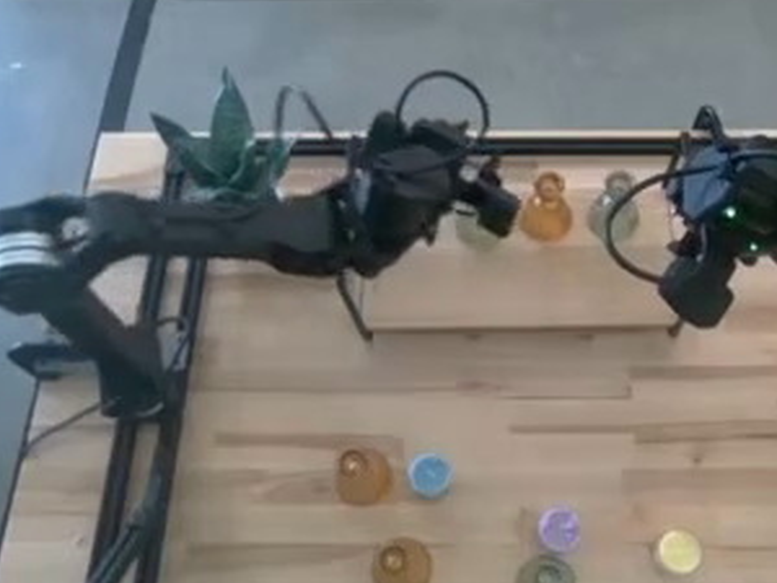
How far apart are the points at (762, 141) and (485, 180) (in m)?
0.279
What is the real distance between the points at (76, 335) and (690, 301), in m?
0.587
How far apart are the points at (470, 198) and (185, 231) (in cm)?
29.1
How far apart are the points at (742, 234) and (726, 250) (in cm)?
3.4
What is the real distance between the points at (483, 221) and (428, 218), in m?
0.065
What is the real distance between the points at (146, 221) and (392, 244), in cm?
22.2
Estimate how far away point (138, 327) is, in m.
0.916
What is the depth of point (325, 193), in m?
0.795
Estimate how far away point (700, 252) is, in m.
0.763
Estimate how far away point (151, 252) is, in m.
0.709
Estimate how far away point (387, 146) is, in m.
0.879
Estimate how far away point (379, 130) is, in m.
0.873
